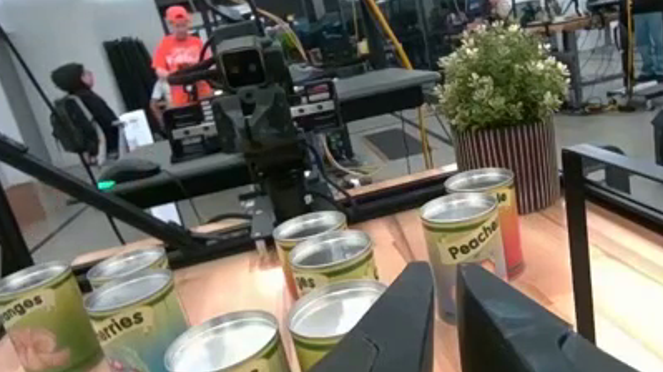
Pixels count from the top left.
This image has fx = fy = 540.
Q1. how far to strafe and how far to raise or lower to aim at the silver-lidded can near (x=226, y=361)
A1. 0.110 meters to the left and 0.144 meters down.

Q2. If I want the fingers aimed exactly at the can lid near (x=133, y=288), how do I shift them without going forward?
A2. 0.218 meters to the left and 0.163 meters down.

